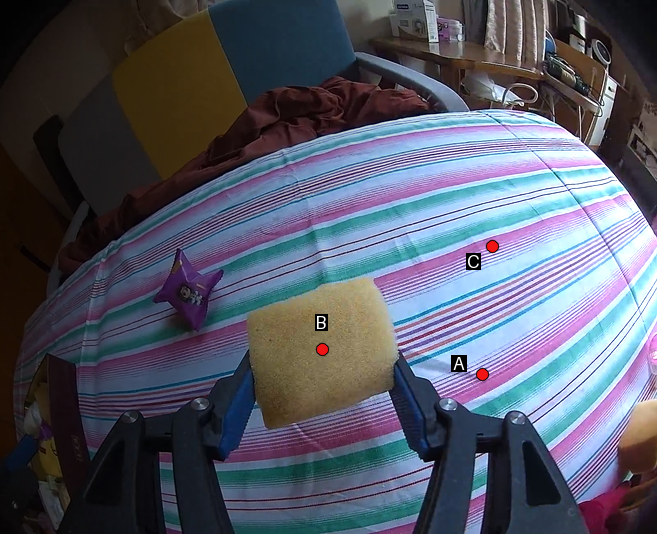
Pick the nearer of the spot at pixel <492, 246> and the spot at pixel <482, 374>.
The spot at pixel <482, 374>
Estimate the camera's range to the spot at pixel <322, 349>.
10.1 cm
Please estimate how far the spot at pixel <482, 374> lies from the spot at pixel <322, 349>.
11.9 cm
